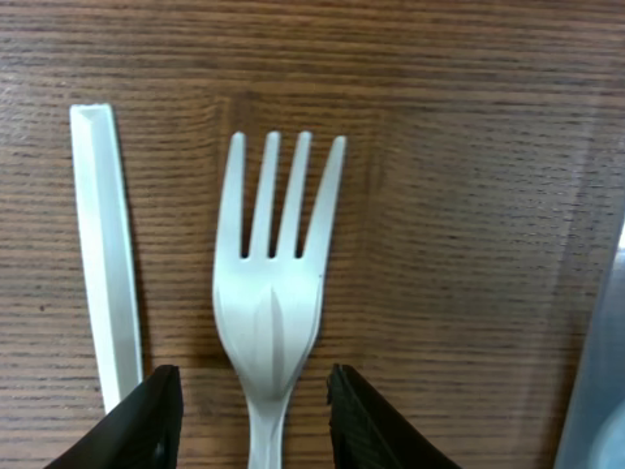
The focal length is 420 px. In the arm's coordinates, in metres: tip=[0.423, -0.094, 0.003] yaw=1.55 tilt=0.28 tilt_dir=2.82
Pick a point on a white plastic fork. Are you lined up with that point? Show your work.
White plastic fork: pixel (266, 287)
Where the gripper would land: (252, 362)
Offset right in the picture ~ 0.004 m
Offset up in the picture ~ 0.019 m
Picture right, in the arm's axes = (cos(yaw), sin(yaw)) = (cos(1.55), sin(1.55)) = (0.021, 1.000)
Picture up, in the arm's axes = (-sin(yaw), cos(yaw)) = (-1.000, 0.021)
Move = offset right * picture right + offset up * picture up = 0.004 * (0.021, 1.000) + 0.019 * (-1.000, 0.021) = (-0.019, 0.004) m
Goal = tip + move = (0.423, -0.094) + (-0.019, 0.004) = (0.404, -0.090) m
Distance to move = sqrt((-0.019)**2 + 0.004**2) = 0.019 m
Lined up (within 0.02 m)? 0.019 < 0.02, so yes
